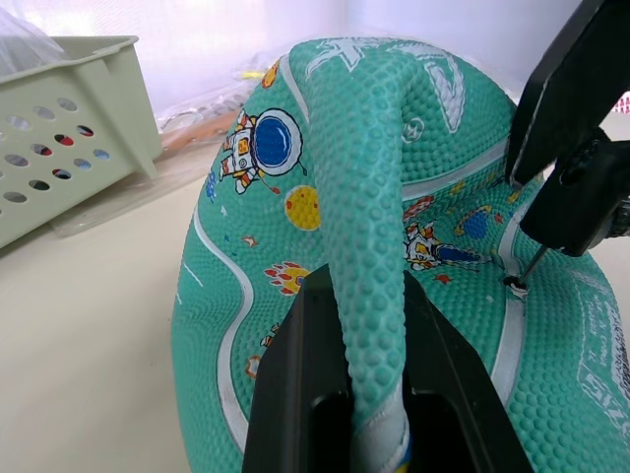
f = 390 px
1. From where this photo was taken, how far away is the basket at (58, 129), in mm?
289 mm
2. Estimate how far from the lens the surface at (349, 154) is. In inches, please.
2.5 in
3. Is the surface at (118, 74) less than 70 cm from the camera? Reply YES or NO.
YES
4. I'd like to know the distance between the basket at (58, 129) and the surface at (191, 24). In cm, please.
41.5 cm
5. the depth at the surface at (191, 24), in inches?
24.2 in
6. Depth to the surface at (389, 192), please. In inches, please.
2.5 in
